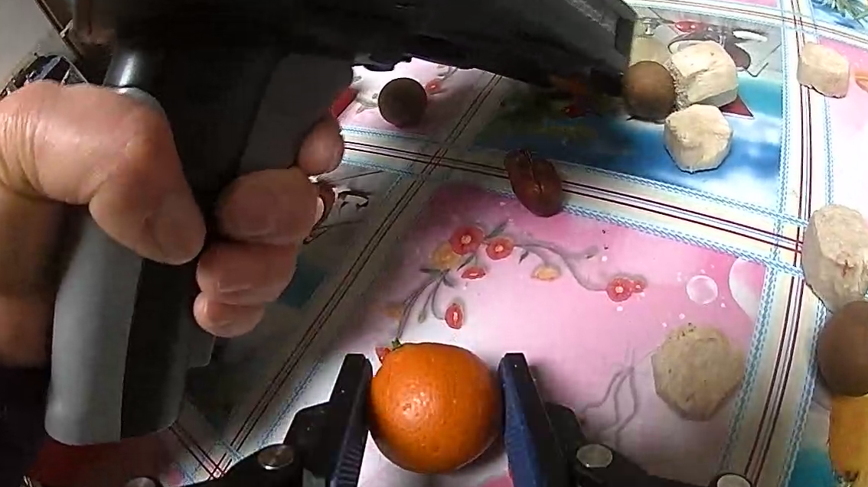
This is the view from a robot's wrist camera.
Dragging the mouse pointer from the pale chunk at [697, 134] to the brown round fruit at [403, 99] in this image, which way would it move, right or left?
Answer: left
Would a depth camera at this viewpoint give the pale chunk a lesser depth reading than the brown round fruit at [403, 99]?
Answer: yes
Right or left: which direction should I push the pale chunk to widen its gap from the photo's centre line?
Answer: right
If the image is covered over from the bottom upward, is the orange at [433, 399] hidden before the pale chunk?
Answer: yes
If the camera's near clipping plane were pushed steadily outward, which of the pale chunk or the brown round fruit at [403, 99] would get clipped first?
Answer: the pale chunk
